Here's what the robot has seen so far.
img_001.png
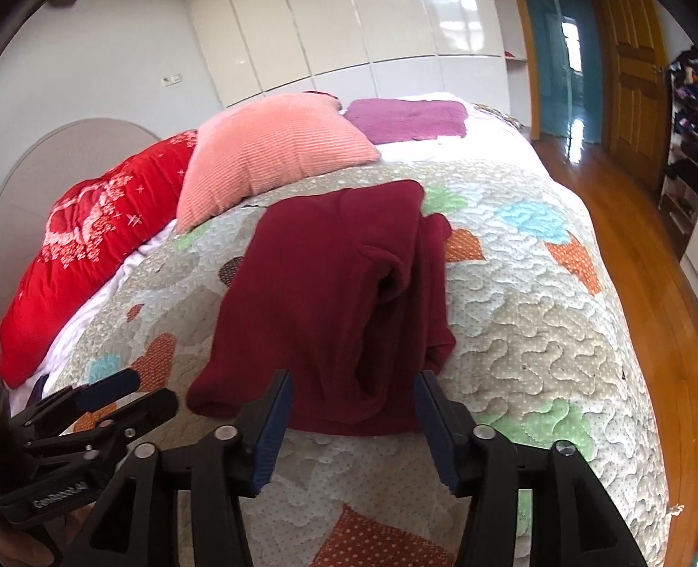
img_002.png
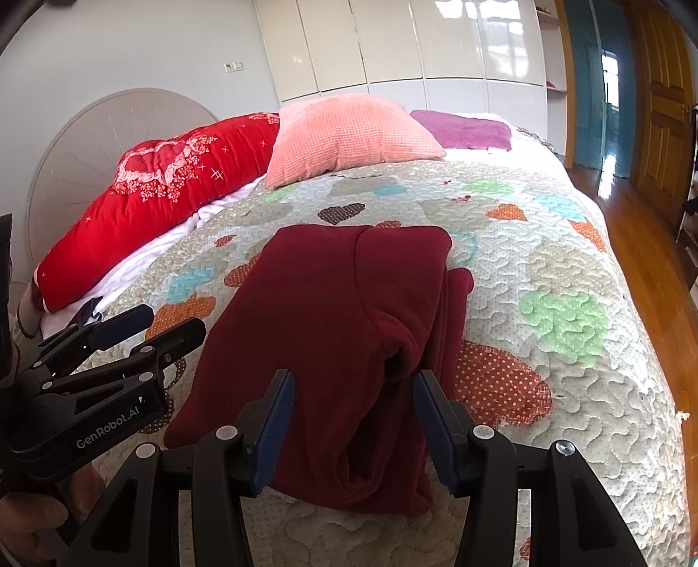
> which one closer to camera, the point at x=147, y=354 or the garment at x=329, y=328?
Between the garment at x=329, y=328 and the point at x=147, y=354, the nearer to the camera turns out to be the point at x=147, y=354.
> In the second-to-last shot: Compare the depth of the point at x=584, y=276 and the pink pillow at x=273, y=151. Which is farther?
Depth comparison of the point at x=584, y=276 and the pink pillow at x=273, y=151: the farther is the pink pillow at x=273, y=151.
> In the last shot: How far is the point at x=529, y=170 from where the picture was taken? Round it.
The point at x=529, y=170 sits 50 cm from the camera.
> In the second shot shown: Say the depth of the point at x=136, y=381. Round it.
Looking through the camera, the point at x=136, y=381 is about 9 cm away.
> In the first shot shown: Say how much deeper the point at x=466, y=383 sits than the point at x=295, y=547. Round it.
The extra depth of the point at x=466, y=383 over the point at x=295, y=547 is 6 cm.
